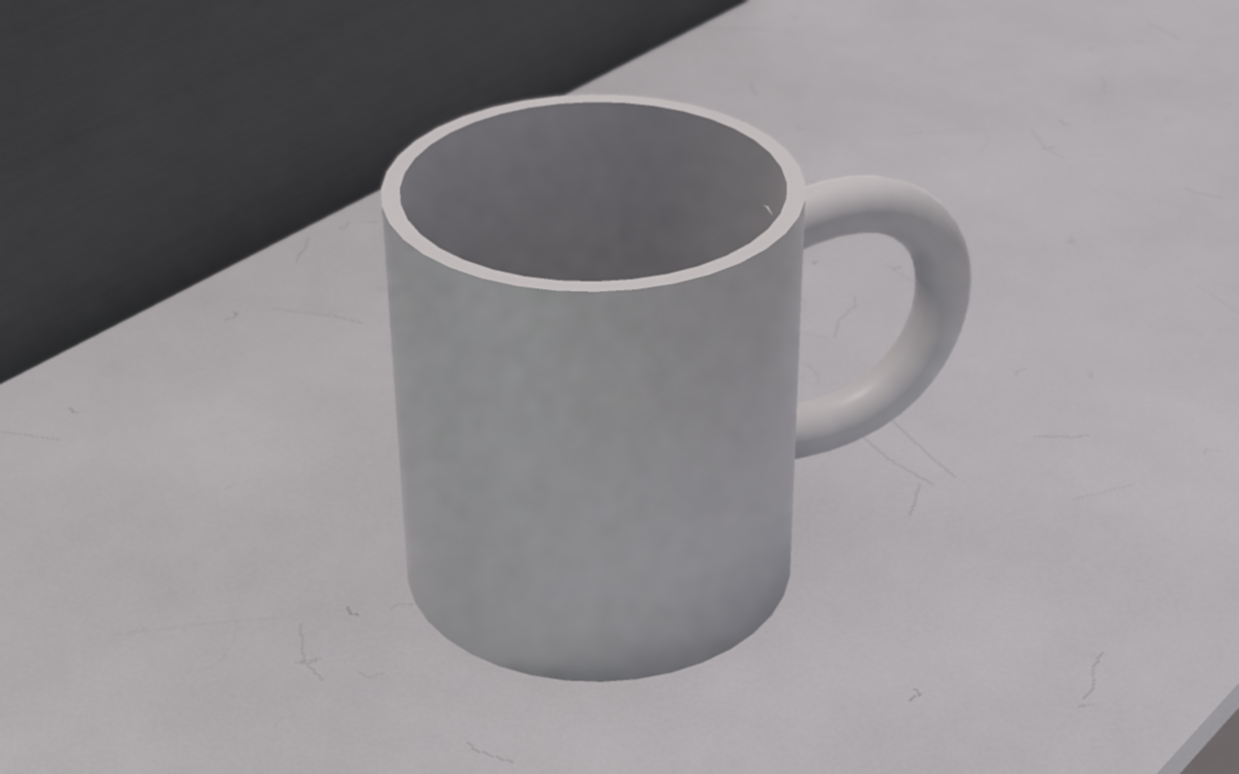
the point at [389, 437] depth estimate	45 centimetres.
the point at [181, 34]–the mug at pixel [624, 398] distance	16 centimetres.
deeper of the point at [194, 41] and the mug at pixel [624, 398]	The point at [194, 41].
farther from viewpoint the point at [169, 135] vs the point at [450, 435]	The point at [169, 135].
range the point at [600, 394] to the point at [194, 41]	16 centimetres.
